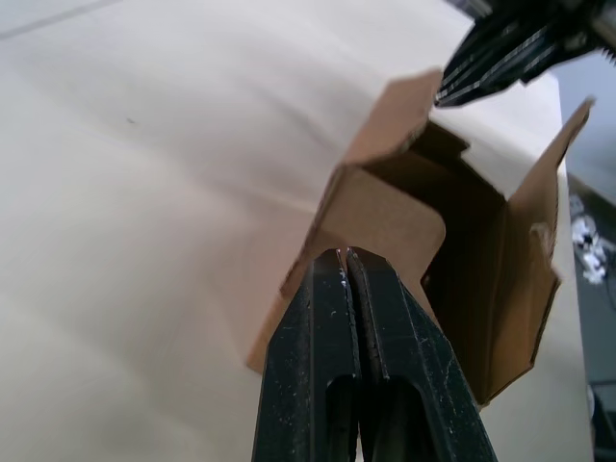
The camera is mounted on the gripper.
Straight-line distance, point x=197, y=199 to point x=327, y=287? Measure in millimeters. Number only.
136
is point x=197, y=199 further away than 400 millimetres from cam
No.
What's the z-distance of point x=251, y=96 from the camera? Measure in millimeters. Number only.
252
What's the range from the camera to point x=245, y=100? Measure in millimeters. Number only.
248
